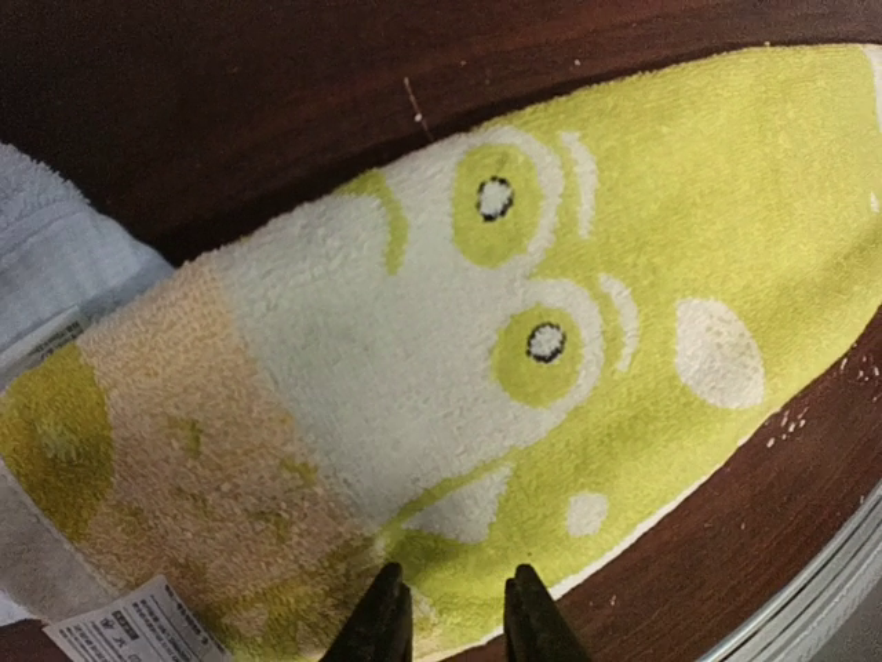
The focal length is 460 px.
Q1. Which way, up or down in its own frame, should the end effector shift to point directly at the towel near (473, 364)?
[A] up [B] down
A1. [A]

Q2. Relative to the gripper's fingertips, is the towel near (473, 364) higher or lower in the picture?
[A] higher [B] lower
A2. [A]

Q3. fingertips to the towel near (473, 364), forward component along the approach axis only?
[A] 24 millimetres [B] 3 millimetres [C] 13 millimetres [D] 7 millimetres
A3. [A]

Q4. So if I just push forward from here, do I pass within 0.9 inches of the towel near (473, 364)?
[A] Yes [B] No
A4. [B]

